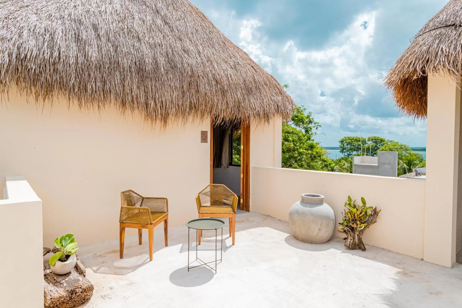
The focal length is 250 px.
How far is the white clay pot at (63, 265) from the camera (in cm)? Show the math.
Edges: (50, 269), (76, 258)
Physical size ≈ 25.6 cm
Apparent size = √((76 - 50)² + (269 - 258)²) = 28 px
Depth = focal length × physical size / apparent size = 250 × 25.6 / 28 = 228.6 cm
